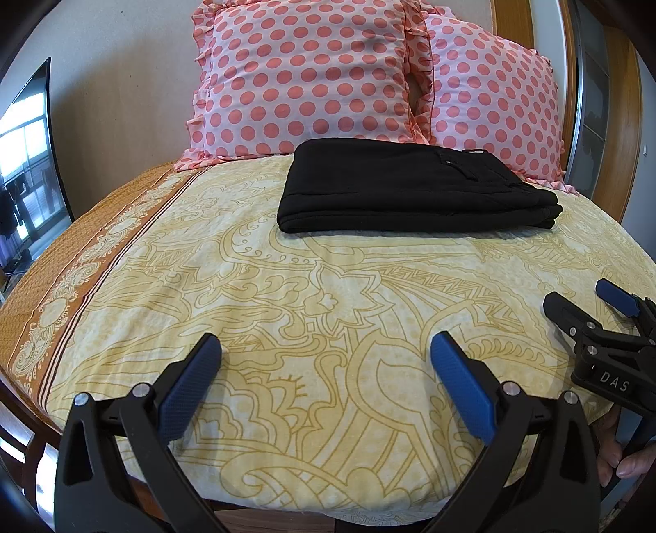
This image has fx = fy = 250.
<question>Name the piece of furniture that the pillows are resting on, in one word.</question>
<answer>bed</answer>
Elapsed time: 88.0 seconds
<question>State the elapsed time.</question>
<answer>88.0 seconds</answer>
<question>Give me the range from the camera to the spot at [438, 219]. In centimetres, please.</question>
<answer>19.7</answer>
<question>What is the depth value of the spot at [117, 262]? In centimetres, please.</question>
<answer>17.3</answer>
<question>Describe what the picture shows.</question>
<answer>A folded black cloth item lies on a bed with two polka-dot pillows behind it and black grippers with blue pads in front.</answer>
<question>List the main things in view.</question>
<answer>pillows, folded black cloth, patterned sheet, grippers</answer>
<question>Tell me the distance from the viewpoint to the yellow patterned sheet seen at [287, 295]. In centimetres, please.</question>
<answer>14.5</answer>
